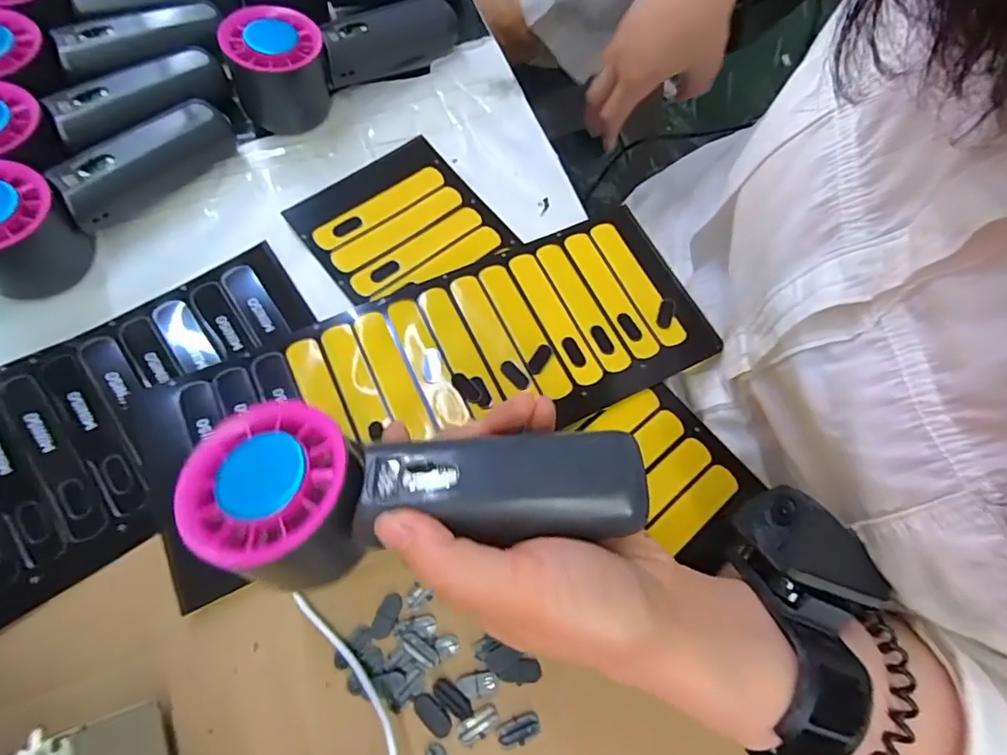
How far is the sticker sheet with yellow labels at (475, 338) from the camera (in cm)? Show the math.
Edges: (311, 404), (669, 268)
Actual size ≈ 21.6 cm
Apparent size = √((669 - 311)² + (404 - 268)²) = 383 px
Focal length ≈ 550 px
Depth = focal length · actual size / apparent size = 550 · 21.6 / 383 = 31.0 cm
